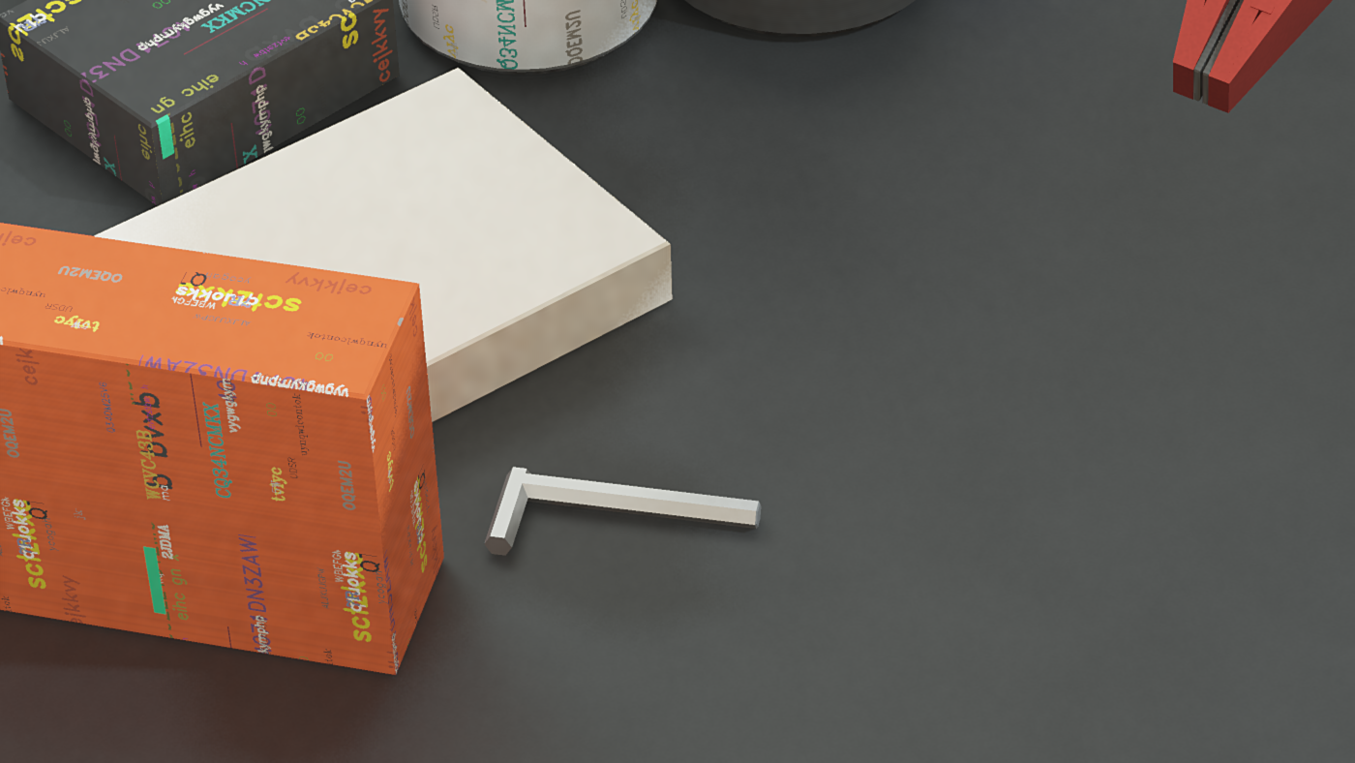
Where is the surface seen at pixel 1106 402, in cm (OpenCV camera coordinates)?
(10.8, 0.5, 91.9)

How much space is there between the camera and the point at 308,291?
82.1 centimetres

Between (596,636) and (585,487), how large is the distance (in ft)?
0.148

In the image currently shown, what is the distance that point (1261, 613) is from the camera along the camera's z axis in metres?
0.863

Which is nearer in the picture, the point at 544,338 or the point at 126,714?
the point at 126,714

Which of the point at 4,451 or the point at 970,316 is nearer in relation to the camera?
the point at 4,451

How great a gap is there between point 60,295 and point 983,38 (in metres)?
0.318

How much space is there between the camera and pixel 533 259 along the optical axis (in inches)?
36.74

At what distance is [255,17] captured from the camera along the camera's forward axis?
0.997m

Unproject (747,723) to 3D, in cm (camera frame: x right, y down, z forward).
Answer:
(1.6, 7.8, 84.0)

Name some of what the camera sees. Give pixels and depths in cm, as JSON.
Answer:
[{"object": "hex key", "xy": [608, 501], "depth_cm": 89.0}]

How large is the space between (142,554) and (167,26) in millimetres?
202

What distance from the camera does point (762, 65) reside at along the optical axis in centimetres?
102.5

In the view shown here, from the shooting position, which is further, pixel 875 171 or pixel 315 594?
pixel 875 171

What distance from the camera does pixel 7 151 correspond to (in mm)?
1004

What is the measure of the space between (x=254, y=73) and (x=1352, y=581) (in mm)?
323

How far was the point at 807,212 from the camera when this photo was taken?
97.7cm

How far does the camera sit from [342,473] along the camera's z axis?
812 mm
